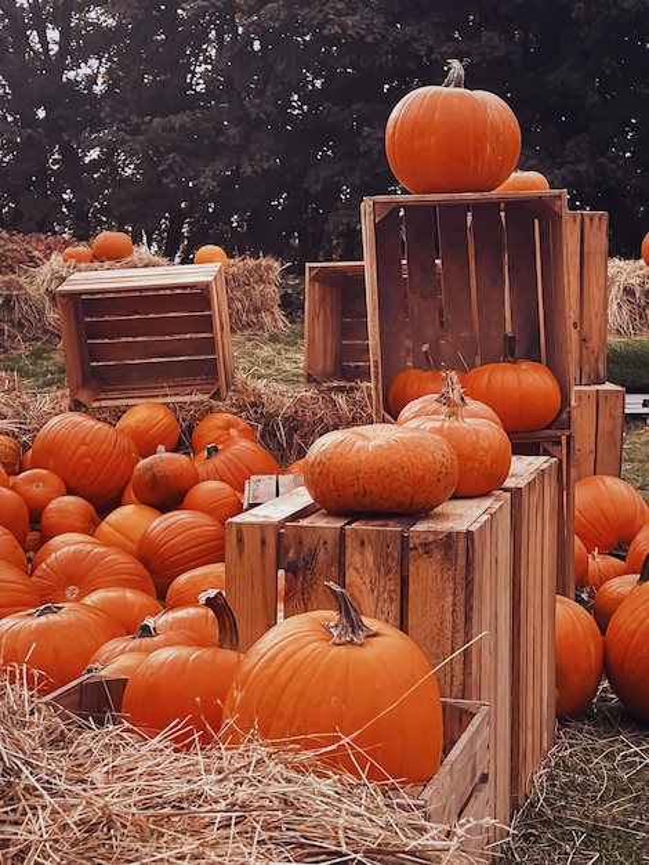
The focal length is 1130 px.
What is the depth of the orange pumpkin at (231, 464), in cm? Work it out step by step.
Endpoints: (194, 464), (278, 464)
Actual span ≈ 37.1 cm
Span in the image = 278 - 194 = 84 px
Distance = focal length * actual span / span in the image = 1130 * 37.1 / 84 = 499.1 cm
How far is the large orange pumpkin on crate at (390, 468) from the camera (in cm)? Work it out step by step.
Endpoints: (303, 468), (458, 468)
Actual span ≈ 33.1 cm
Span in the image = 458 - 303 = 155 px
Distance = focal length * actual span / span in the image = 1130 * 33.1 / 155 = 241.3 cm
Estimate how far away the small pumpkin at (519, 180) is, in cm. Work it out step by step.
Endpoints: (496, 189), (550, 188)
Actual span ≈ 24.9 cm
Span in the image = sqrt((550 - 496)^2 + (189 - 188)^2) = 54 px
Distance = focal length * actual span / span in the image = 1130 * 24.9 / 54 = 521.1 cm
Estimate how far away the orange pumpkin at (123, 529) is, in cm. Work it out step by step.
Endpoints: (139, 504), (113, 546)
Actual span ≈ 19.4 cm
Span in the image = sqrt((139 - 113)^2 + (546 - 504)^2) = 49 px
Distance = focal length * actual span / span in the image = 1130 * 19.4 / 49 = 447.4 cm
